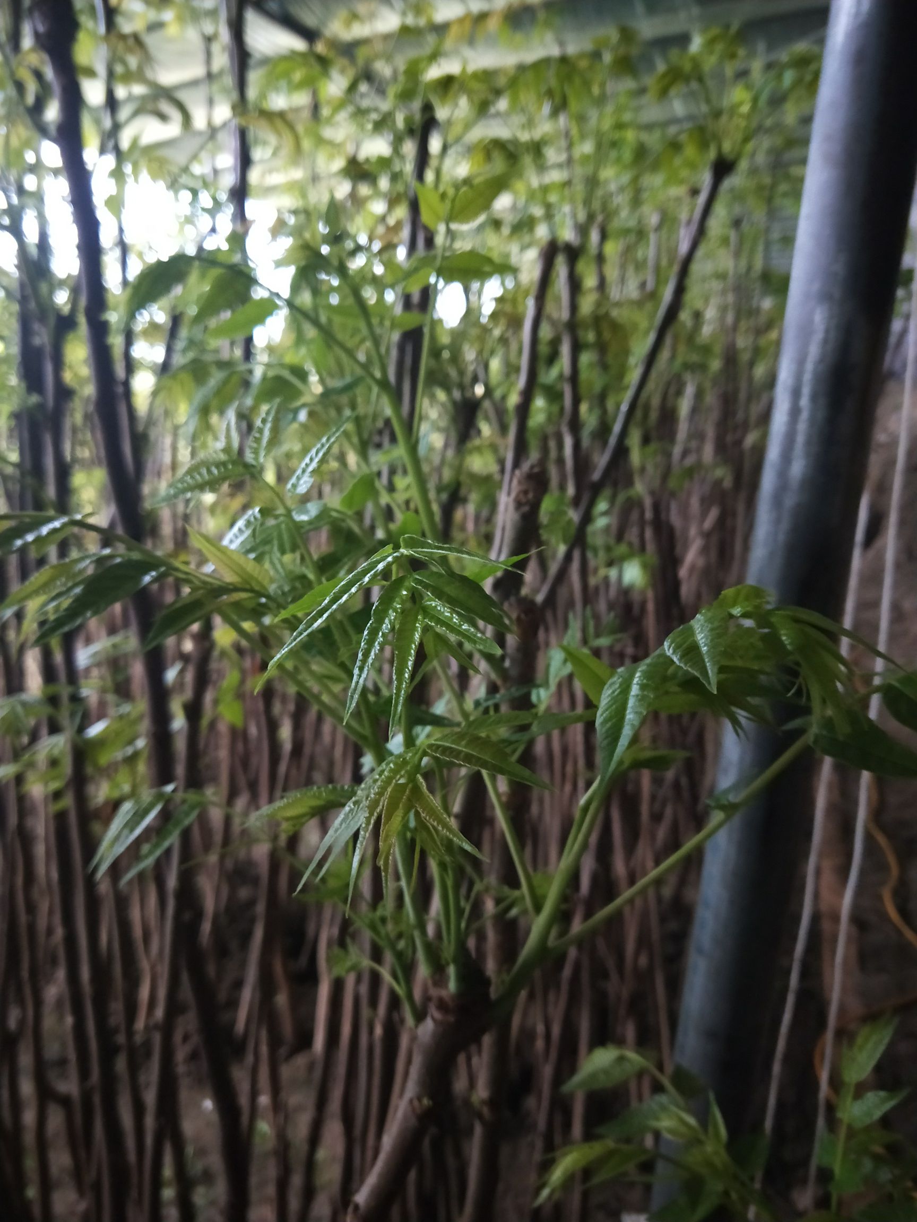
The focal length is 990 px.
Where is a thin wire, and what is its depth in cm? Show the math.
Pixel: (812, 854)
Edges: (753, 1216), (866, 492)
Span in the image = sqrt((866 - 753)^2 + (1216 - 492)^2) = 733 px
Real span ≈ 56.5 cm
Distance from the camera = focal length * real span / span in the image = 990 * 56.5 / 733 = 76.3 cm
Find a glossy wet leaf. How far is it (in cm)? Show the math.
Pixel: (377, 636)
Edges: (344, 718), (401, 577)
Span in the image = sqrt((401 - 344)^2 + (718 - 577)^2) = 152 px
Real span ≈ 6.2 cm
Distance from the camera = focal length * real span / span in the image = 990 * 6.2 / 152 = 40.4 cm
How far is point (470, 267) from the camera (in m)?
0.615
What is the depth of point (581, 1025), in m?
1.006
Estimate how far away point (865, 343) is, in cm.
59.6
